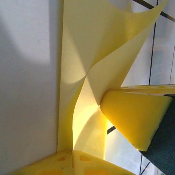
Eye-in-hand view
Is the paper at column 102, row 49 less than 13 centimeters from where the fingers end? Yes
